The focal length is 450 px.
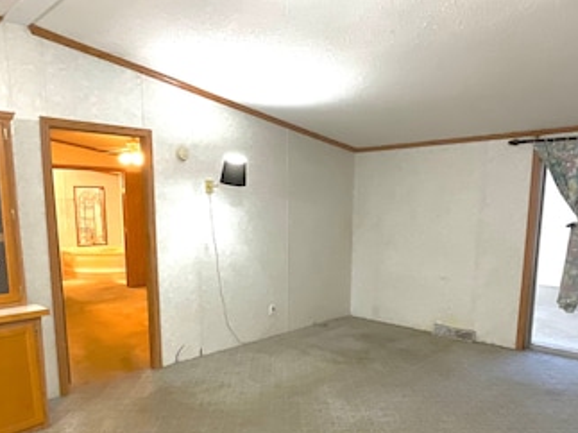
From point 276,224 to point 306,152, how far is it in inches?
36.4

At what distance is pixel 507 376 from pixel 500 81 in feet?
7.56

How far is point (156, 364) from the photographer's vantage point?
374 cm

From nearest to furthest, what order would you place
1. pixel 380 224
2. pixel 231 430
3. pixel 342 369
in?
1. pixel 231 430
2. pixel 342 369
3. pixel 380 224

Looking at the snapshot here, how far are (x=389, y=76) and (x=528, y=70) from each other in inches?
35.1

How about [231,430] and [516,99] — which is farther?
[516,99]

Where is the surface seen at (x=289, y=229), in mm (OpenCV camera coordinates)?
(-17, 188, 4939)

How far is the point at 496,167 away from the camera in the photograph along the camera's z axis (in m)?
4.69

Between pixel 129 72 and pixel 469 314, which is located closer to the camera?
pixel 129 72

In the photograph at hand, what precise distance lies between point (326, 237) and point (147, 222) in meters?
2.38

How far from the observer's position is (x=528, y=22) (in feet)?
8.75

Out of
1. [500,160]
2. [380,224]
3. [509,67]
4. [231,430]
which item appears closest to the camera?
[231,430]

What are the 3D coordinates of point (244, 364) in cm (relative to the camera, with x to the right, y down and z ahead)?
(-41, 136, 392)

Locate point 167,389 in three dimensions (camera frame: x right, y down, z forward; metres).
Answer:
(-0.96, 1.36, 3.32)

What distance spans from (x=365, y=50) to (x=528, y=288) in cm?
285

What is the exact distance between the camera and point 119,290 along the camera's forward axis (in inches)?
291

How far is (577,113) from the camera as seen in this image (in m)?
3.93

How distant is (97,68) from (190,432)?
264 centimetres

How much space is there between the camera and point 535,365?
3.99m

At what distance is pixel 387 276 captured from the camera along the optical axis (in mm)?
5485

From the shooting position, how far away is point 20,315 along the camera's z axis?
2550 millimetres

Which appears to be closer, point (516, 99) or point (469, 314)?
point (516, 99)

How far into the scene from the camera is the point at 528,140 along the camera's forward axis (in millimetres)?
4475
